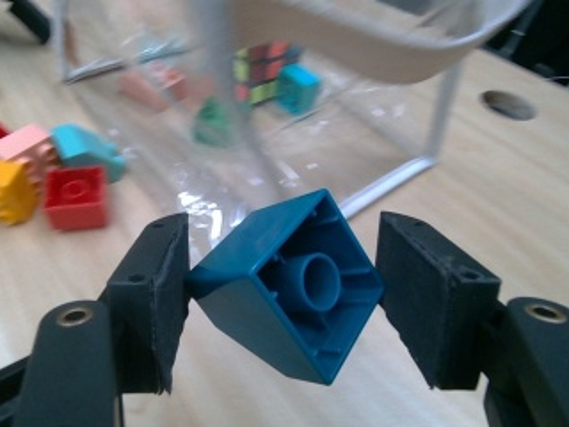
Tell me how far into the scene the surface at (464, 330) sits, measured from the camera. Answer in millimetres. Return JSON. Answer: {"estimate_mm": 73}
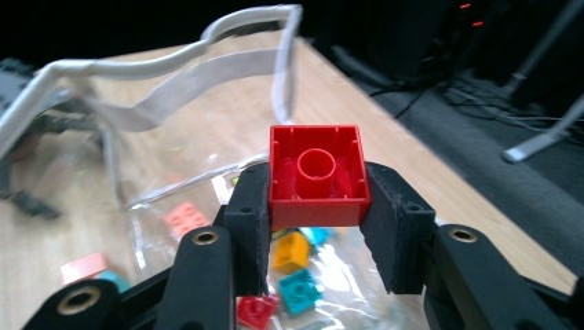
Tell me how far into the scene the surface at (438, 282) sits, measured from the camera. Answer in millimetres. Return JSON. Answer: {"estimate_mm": 68}
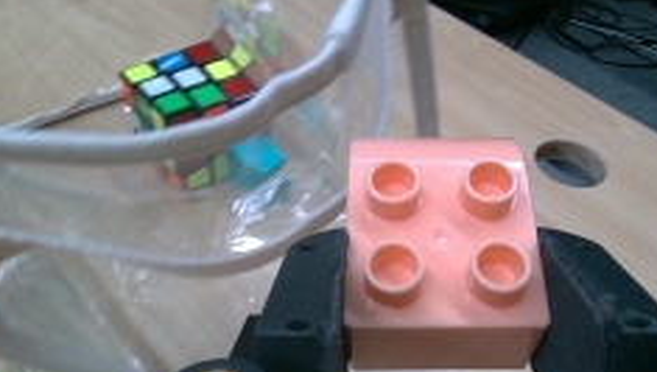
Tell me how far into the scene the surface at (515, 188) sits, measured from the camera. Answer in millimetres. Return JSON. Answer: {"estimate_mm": 101}
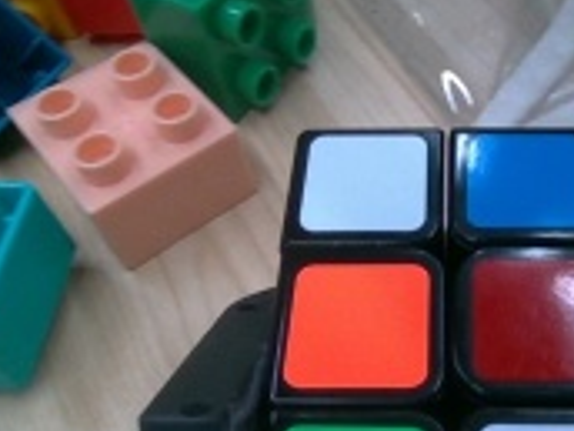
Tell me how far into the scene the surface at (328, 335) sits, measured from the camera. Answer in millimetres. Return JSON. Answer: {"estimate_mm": 79}
